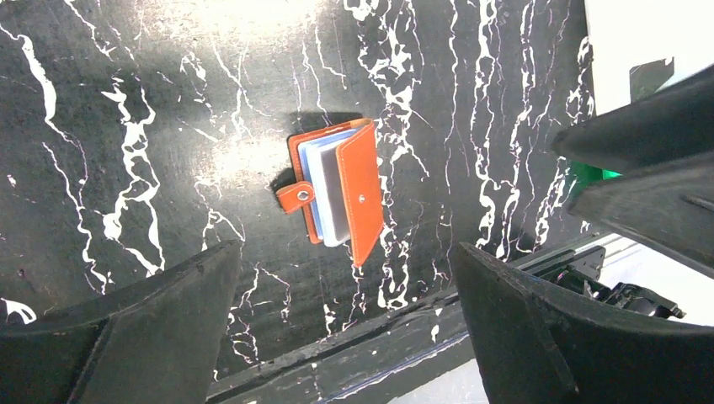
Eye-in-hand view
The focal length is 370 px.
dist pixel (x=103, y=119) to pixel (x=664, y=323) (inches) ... 12
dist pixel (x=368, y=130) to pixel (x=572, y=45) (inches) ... 11
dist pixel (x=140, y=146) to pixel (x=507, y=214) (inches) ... 16
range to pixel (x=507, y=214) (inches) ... 18
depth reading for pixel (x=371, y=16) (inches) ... 12
